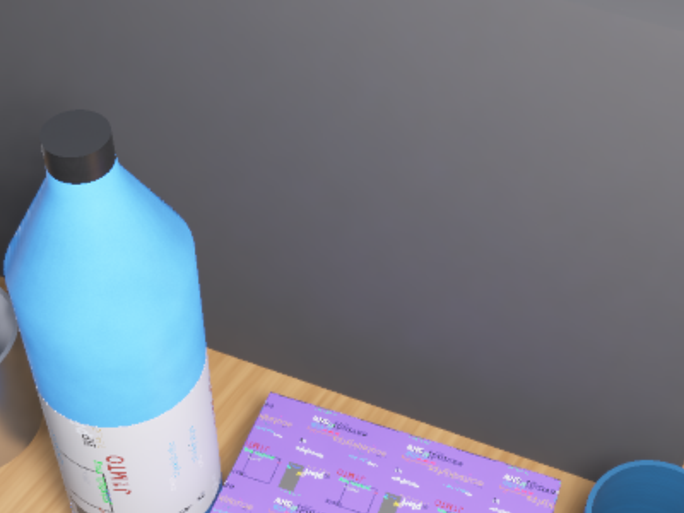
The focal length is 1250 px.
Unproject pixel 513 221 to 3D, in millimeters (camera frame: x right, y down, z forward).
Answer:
(90, -18, 649)

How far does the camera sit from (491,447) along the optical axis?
801 millimetres

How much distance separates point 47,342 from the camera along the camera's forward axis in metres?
0.583

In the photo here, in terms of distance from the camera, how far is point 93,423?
0.623 meters

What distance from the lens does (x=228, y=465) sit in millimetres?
791

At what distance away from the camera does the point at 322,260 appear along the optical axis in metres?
0.737

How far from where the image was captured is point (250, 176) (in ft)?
2.328

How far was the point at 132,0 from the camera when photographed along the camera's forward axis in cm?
64.9

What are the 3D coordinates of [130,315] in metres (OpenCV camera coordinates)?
(-0.095, 0.026, 0.569)

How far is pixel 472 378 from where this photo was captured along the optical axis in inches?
29.87

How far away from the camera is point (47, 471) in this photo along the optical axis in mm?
789
